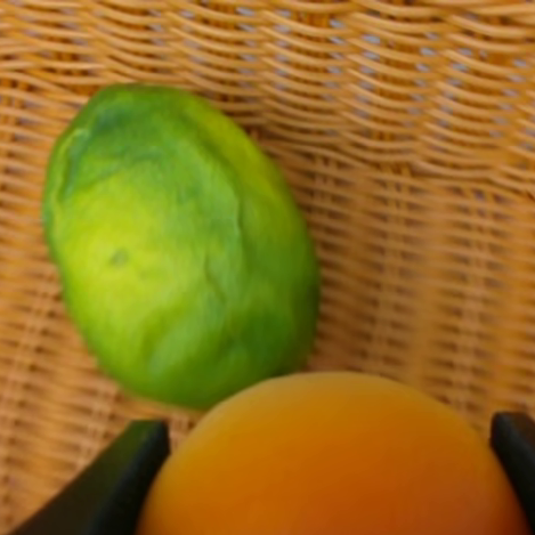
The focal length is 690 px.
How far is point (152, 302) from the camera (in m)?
0.17
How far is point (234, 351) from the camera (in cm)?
16.8
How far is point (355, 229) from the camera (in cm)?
23.4
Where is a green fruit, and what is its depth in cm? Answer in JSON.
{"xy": [176, 244], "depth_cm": 16.7}
